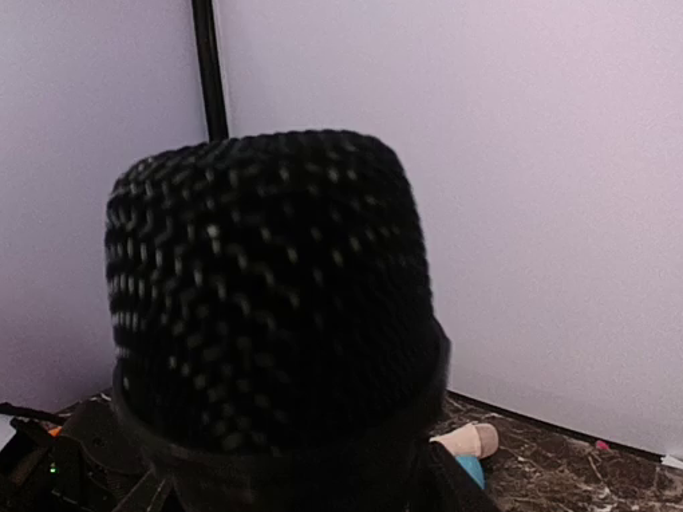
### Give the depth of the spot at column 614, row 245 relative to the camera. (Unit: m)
0.466

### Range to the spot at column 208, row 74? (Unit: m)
0.811

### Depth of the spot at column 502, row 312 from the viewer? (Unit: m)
0.590

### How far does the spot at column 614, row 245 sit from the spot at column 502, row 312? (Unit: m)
0.179

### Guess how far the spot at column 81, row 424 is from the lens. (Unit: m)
0.220

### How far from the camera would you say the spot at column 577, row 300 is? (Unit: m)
0.514

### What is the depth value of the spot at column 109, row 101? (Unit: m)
0.688

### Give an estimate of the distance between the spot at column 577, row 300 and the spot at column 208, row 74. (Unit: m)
0.742

